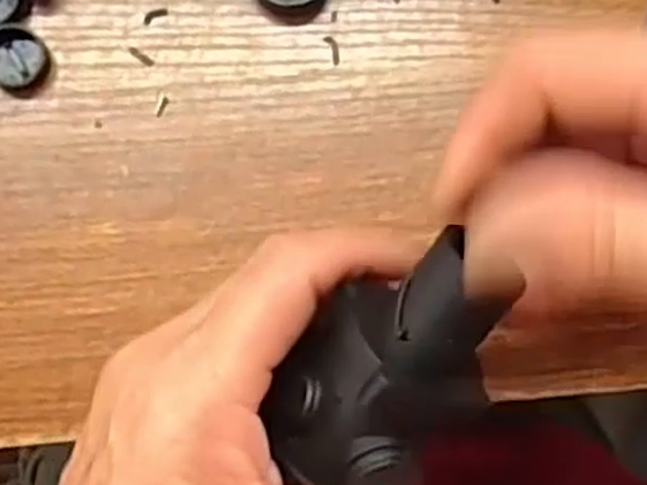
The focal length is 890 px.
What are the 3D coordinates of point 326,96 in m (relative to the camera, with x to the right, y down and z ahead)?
(0.002, -0.053, 0.323)

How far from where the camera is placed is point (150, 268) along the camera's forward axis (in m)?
0.32

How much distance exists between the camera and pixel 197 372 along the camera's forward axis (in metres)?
0.21

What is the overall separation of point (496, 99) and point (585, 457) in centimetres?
30.8

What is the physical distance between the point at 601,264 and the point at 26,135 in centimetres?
21.5

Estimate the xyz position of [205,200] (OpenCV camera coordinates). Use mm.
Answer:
(-41, -15, 318)

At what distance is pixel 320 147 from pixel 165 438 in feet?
0.47

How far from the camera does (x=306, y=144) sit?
0.32m

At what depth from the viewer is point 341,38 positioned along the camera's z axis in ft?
1.07

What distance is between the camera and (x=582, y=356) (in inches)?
12.34

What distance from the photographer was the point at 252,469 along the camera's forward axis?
0.21 m

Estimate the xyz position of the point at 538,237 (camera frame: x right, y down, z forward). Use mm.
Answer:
(46, -1, 183)

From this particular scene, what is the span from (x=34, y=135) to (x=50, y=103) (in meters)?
0.01

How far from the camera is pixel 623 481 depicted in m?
0.45

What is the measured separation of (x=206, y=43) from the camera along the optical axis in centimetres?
32.4

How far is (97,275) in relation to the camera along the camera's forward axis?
12.35 inches
